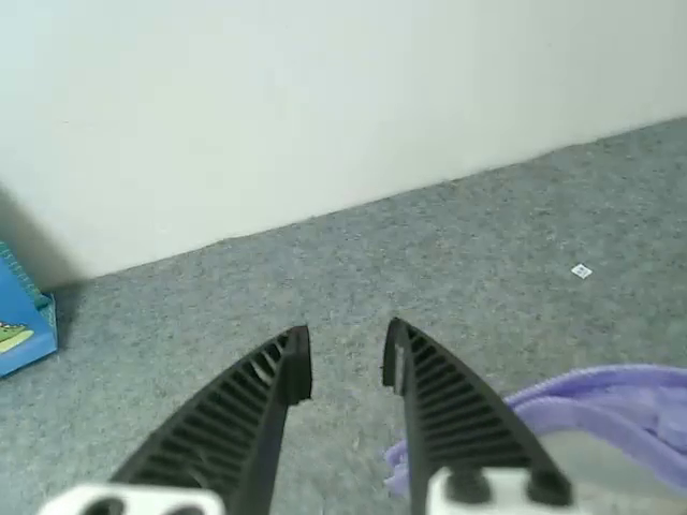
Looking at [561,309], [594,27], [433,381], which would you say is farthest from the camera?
[594,27]

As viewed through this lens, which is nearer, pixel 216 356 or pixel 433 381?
pixel 433 381

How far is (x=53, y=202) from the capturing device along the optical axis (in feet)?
1.69

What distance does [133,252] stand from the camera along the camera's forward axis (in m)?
0.54

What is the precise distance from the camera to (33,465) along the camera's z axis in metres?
0.37

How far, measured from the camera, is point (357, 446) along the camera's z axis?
342 millimetres

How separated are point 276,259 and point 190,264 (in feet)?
0.29

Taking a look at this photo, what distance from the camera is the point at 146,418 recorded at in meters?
0.38

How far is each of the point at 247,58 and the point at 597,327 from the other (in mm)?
393

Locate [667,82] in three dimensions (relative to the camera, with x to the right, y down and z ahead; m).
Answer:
(0.361, -0.197, 0.536)

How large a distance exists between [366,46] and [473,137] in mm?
163

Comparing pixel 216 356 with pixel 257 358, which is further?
pixel 216 356

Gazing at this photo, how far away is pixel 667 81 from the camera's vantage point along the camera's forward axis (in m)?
0.54

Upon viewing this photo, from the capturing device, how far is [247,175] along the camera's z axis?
0.55 metres

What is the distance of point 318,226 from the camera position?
496 millimetres

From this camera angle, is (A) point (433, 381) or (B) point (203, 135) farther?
(B) point (203, 135)

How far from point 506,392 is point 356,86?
1.087 ft

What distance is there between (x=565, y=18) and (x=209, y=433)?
1.755 feet

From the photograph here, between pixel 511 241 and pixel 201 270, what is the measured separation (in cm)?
29.8

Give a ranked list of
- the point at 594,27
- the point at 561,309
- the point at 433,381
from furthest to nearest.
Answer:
the point at 594,27 > the point at 561,309 > the point at 433,381

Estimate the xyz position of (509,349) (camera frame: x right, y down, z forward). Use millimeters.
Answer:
(130, 69, 374)

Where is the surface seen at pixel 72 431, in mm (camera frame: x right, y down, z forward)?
(-212, 136, 385)

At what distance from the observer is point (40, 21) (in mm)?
427
